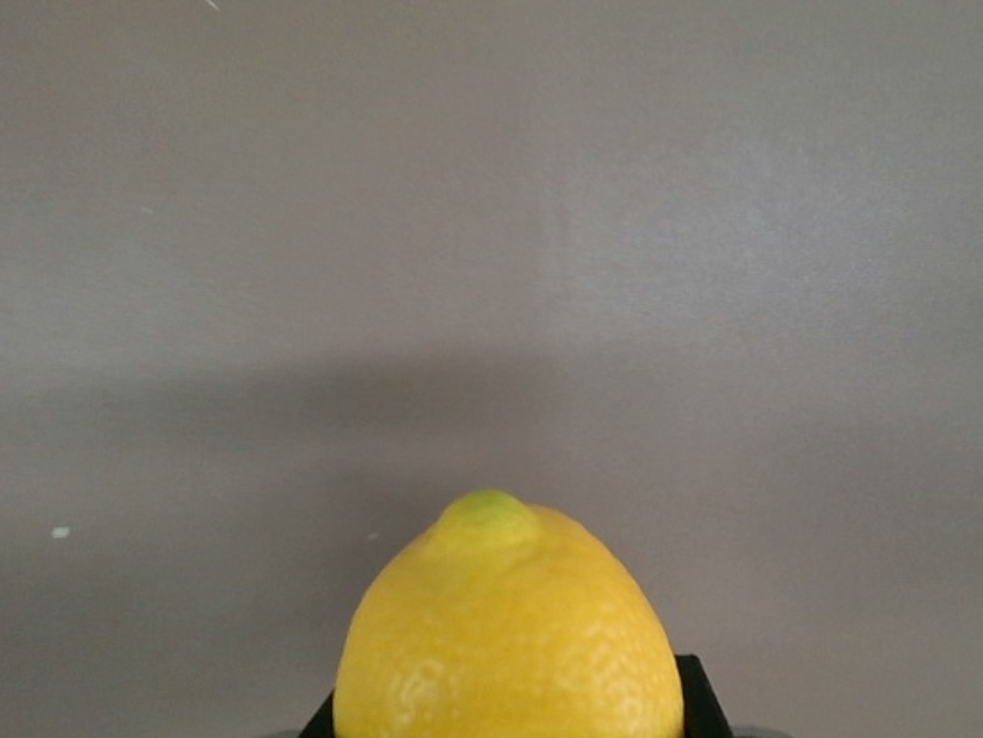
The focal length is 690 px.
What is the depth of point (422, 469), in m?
0.288
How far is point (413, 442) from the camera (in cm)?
28.6
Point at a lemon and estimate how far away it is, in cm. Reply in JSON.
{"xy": [510, 701], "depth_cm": 11.2}
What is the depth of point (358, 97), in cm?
26.4
